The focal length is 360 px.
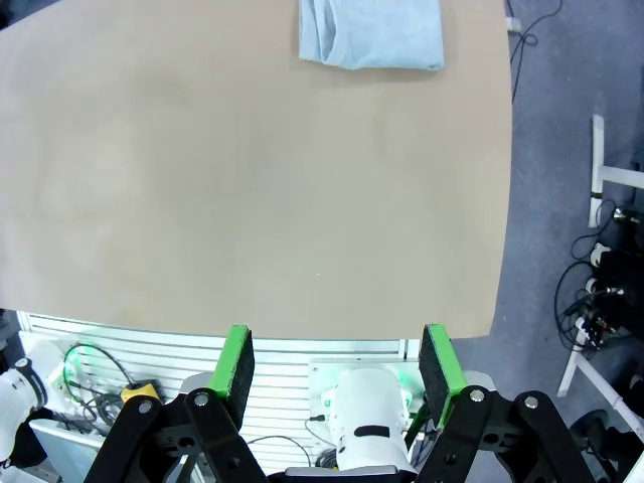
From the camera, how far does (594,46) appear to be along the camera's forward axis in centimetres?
110.7

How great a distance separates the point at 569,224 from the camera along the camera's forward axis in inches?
51.75

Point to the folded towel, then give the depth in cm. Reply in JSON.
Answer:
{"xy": [369, 35], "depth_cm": 40.1}

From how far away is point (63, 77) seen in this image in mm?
454

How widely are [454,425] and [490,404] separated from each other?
16mm

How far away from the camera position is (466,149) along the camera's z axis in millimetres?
464

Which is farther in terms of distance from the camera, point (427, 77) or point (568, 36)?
point (568, 36)

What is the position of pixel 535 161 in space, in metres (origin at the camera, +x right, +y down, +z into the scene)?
(0.849, -0.345, 1.264)

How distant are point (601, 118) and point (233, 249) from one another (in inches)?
62.03

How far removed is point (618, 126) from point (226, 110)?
1.664 metres

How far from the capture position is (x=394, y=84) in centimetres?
44.7

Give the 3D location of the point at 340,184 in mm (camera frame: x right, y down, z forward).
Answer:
(22, -85, 484)

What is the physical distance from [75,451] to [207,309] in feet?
2.540

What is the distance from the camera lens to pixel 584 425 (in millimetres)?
1533

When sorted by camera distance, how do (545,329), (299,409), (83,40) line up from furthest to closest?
(545,329)
(299,409)
(83,40)

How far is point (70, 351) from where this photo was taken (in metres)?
0.729

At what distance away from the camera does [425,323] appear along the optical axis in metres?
0.529

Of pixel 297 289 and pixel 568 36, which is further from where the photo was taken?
pixel 568 36
